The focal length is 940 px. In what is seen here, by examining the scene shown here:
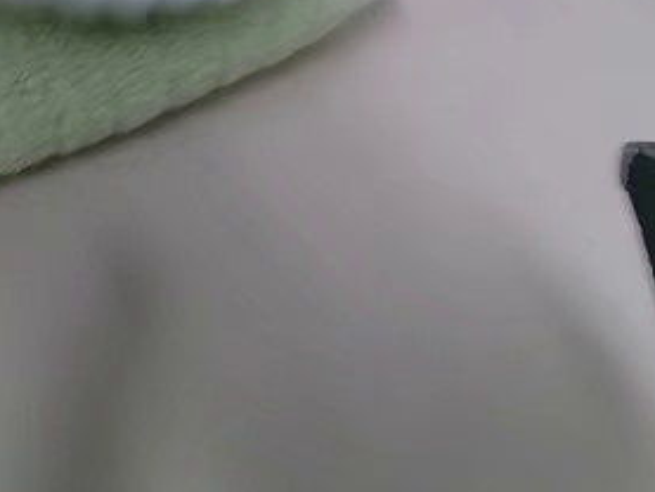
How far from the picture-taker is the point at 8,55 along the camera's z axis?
0.539 feet

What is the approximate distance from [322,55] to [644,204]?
10.1 centimetres

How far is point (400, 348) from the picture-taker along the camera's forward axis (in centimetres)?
16.2

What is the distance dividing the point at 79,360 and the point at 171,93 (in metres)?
0.056

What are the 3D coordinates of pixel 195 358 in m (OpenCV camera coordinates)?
(-0.021, 0.018, 0.151)

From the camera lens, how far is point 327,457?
15.0cm

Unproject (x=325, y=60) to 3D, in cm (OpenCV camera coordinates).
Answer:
(0.0, -3.9, 19.4)

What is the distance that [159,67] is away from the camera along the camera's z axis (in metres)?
0.174

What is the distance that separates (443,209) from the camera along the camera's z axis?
0.597ft

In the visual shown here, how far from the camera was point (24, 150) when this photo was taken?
0.517 ft

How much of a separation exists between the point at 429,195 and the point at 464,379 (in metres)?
0.039

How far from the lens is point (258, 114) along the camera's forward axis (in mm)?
181

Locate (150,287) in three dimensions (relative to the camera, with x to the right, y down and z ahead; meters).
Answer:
(-0.029, 0.007, 0.155)

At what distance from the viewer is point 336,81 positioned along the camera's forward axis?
0.630ft

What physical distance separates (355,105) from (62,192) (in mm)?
64

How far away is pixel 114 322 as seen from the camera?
0.491 feet

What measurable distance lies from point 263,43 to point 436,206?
0.047 meters

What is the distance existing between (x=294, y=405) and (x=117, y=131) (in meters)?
0.058
